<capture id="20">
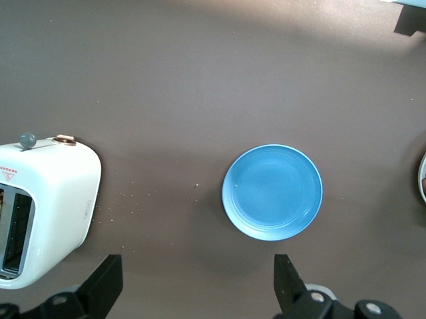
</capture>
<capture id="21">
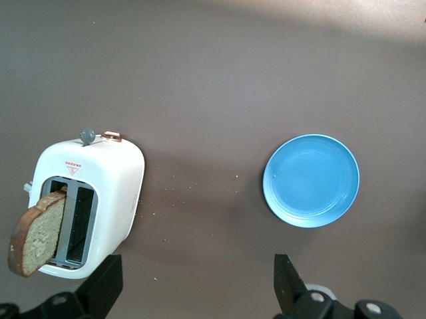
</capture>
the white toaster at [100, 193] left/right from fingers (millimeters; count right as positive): -163
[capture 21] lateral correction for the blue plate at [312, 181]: right
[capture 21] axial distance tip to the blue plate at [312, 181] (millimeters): 386
